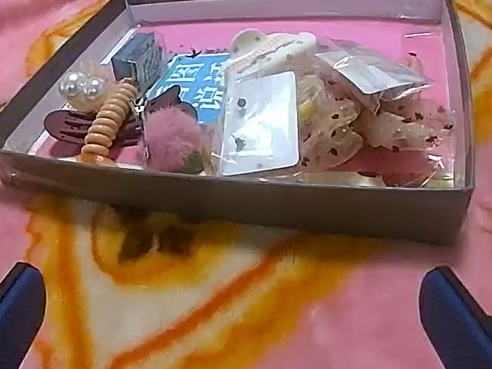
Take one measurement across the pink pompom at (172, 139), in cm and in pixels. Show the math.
True size ≈ 3.4 cm
Edges: (144, 139), (203, 139)
Size in pixels = 203 − 144 = 59 px
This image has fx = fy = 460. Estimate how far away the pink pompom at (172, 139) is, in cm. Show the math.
Depth = focal length × true size ÷ size in pixels = 460 × 3.4 ÷ 59 = 26.5 cm
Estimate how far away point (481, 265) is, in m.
0.19
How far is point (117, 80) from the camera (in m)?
0.34
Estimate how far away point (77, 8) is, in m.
0.52
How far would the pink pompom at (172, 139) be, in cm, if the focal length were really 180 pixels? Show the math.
Depth = focal length × true size ÷ size in pixels = 180 × 3.4 ÷ 59 = 10.4 cm
